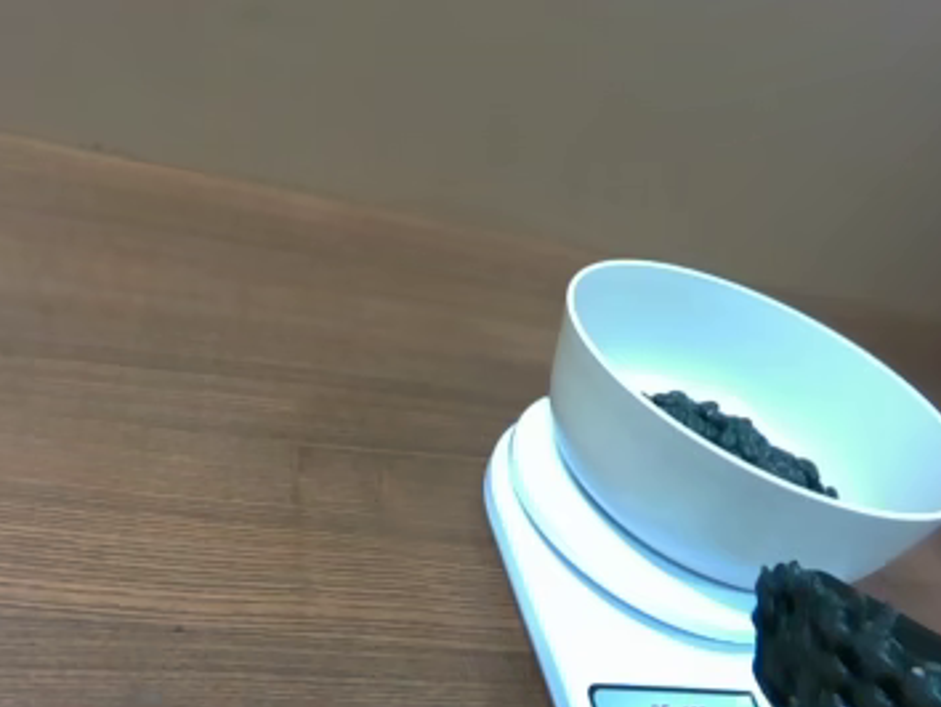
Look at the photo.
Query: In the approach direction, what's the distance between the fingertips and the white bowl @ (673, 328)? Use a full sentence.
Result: The forward offset of the white bowl from the gripper's fingertips along the gripper's pointing direction is 0.302 m.
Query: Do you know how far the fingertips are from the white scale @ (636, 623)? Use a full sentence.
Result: The separation between the fingertips and the white scale measures 0.253 m.
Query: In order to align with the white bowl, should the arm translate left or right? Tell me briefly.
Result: The white bowl is positioned to the gripper's right.
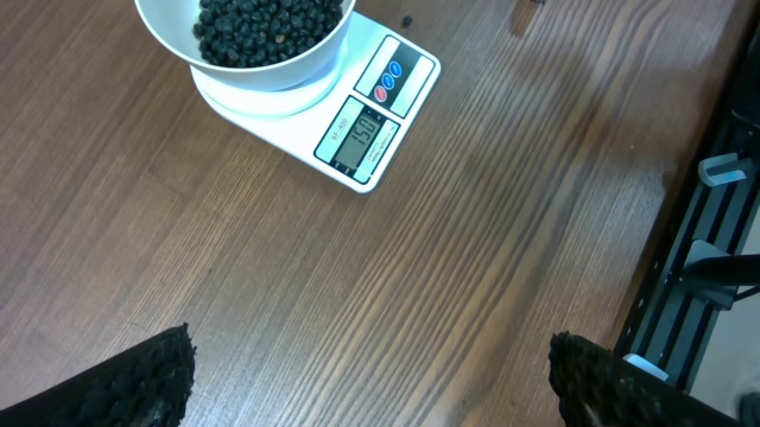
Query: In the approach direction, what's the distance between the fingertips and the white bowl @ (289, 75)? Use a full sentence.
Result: The forward offset of the white bowl from the gripper's fingertips along the gripper's pointing direction is 0.234 m.
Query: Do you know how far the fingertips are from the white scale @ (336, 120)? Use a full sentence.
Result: The separation between the fingertips and the white scale measures 0.281 m.
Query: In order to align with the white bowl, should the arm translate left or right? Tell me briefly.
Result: The white bowl is positioned to the gripper's left.
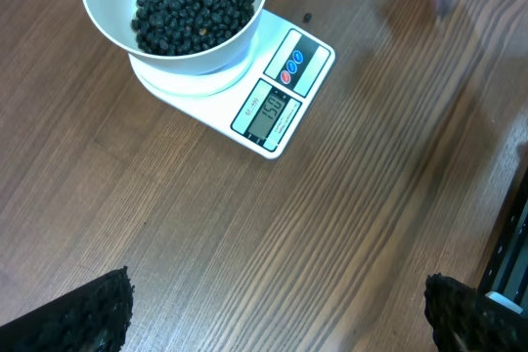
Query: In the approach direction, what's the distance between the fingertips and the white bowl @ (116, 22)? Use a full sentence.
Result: The forward offset of the white bowl from the gripper's fingertips along the gripper's pointing direction is 0.272 m.
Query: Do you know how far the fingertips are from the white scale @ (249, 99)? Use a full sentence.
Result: The separation between the fingertips and the white scale measures 0.281 m.
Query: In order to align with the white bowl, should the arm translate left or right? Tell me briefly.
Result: The white bowl is positioned to the gripper's left.
